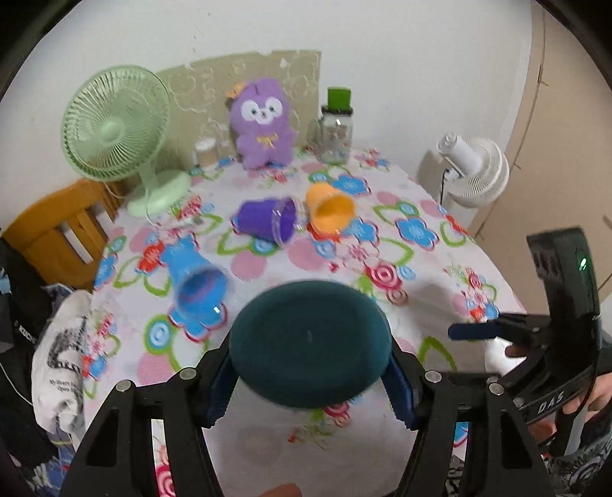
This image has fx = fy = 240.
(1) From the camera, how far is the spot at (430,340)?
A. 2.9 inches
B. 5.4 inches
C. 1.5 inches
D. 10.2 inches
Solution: D. 10.2 inches
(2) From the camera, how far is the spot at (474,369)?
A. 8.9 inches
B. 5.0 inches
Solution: A. 8.9 inches
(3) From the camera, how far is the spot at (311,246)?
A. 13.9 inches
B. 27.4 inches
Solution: A. 13.9 inches
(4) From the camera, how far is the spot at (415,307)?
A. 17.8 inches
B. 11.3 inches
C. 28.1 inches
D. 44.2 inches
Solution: B. 11.3 inches
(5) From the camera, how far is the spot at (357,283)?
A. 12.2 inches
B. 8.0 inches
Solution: A. 12.2 inches
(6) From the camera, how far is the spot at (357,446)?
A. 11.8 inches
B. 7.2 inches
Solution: B. 7.2 inches
